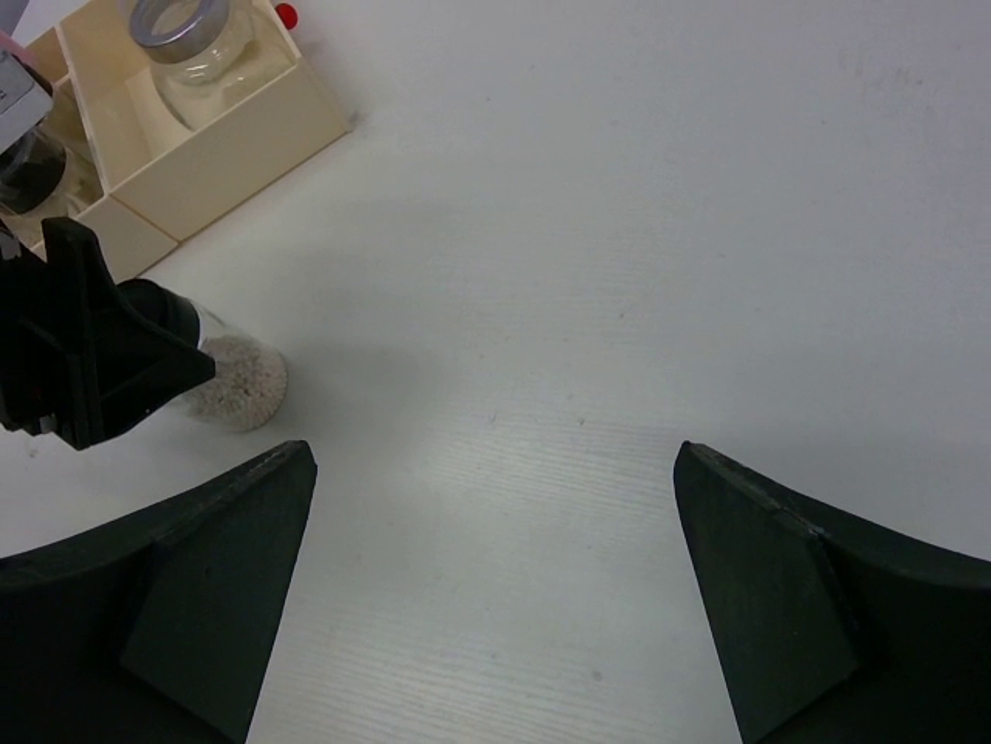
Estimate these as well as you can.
(1) I'm aiming for the bottle located at [214, 50]: left or right from here? Answer in a sentence.
Solution: To bring the tool in line with the bottle located at [214, 50], nudge it left.
(2) If the end effector travels 70 cm straight along where it's pointed, does it stop short of the bottle located at [214, 50]? Return a boolean.
Solution: false
